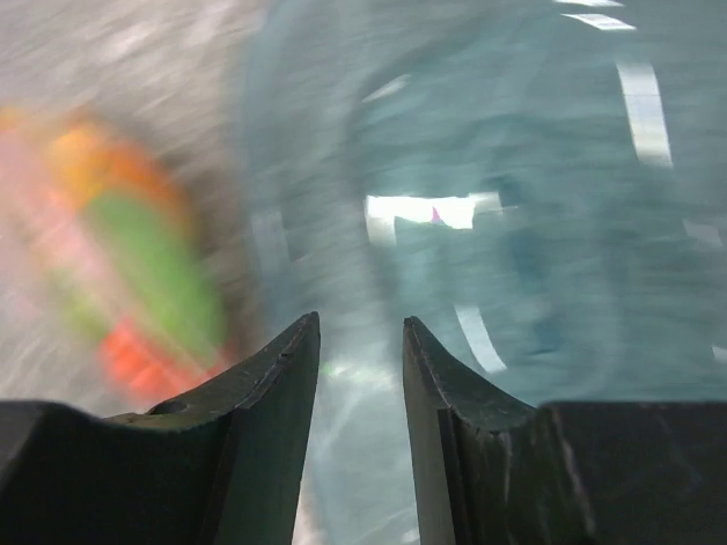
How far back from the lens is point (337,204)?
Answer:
Approx. 32.0 centimeters
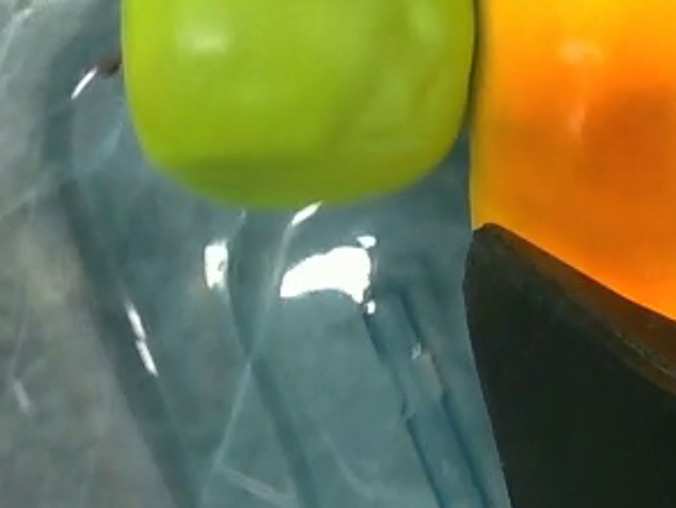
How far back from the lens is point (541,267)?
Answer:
Approx. 12.5 centimeters
